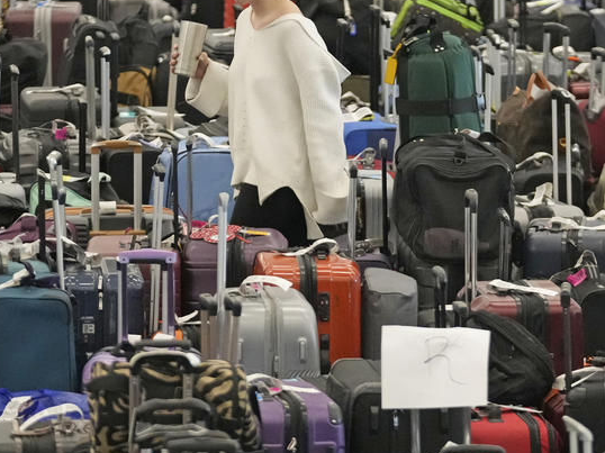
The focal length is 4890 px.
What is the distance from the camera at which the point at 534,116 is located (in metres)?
19.7

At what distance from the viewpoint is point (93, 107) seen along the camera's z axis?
1985 centimetres

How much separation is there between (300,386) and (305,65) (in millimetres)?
2786

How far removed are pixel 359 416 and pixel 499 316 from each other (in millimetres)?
903

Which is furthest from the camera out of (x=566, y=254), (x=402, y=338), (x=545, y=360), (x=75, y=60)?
(x=75, y=60)

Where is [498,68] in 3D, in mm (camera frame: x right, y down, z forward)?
(858, -693, 21368)

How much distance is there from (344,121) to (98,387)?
8.37 m

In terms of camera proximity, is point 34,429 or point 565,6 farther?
point 565,6

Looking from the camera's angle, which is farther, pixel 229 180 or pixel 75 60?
pixel 75 60

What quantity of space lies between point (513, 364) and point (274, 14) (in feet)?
7.76

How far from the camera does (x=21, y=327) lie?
14450mm

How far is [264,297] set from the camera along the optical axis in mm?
14311

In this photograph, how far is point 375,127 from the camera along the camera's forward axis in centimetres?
1958

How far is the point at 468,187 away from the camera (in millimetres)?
16049

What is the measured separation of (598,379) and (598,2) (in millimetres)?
14109

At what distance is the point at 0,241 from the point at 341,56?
7820 millimetres

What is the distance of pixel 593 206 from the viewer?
19222mm

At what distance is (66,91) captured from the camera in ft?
70.9

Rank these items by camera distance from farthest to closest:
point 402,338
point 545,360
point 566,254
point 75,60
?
point 75,60 → point 566,254 → point 545,360 → point 402,338

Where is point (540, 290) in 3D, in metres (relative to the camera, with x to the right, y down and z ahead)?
(0.71, 0.19, 14.55)

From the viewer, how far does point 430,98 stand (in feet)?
59.4

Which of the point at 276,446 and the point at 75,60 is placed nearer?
the point at 276,446

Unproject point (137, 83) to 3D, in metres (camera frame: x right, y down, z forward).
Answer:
(-0.79, -0.68, 23.30)
